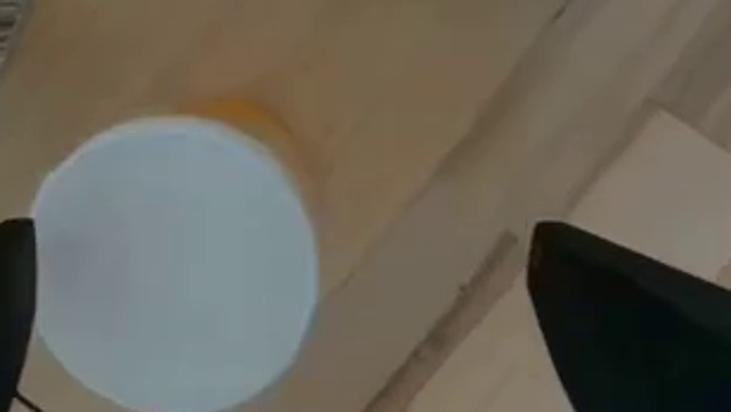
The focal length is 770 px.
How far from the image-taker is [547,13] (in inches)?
6.68

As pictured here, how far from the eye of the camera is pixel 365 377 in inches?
9.31

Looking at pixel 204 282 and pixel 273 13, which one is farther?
pixel 273 13

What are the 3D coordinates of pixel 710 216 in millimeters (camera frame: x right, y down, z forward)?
(93, 2, 230)

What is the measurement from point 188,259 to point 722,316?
6.4cm

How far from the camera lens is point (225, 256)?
107mm

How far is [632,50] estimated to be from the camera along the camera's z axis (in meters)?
0.217

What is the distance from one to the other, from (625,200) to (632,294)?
14.1 cm

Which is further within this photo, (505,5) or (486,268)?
(486,268)

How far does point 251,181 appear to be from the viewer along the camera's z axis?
104 millimetres

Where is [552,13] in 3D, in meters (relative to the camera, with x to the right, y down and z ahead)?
(0.039, -0.042, 0.170)

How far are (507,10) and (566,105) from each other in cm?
5.8

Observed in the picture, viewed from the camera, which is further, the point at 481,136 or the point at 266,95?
the point at 481,136

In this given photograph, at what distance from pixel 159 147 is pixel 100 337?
31 mm

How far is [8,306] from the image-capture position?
89mm

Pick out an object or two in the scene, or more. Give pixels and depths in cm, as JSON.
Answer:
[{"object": "orange bottle", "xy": [173, 261], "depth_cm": 10.7}]

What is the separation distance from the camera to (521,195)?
225 millimetres

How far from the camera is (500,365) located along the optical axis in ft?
0.780
